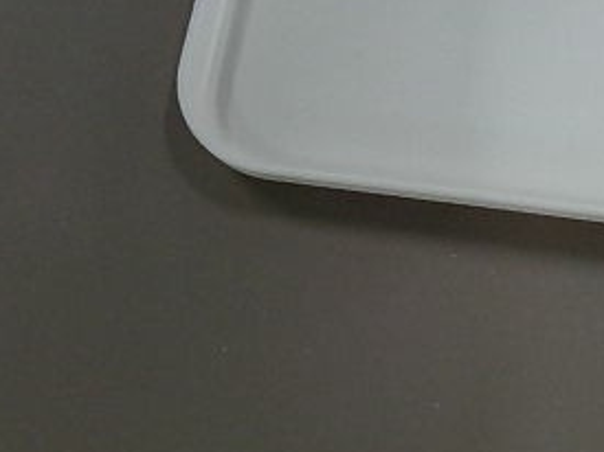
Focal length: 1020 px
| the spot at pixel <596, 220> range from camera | 30.8 cm |
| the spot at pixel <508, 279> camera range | 30.6 cm |
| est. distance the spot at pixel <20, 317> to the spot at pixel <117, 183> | 5.2 cm |
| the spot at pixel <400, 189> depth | 31.4 cm |
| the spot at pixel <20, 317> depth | 32.1 cm |
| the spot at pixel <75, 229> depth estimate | 33.0 cm |
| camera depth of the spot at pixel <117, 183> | 33.4 cm |
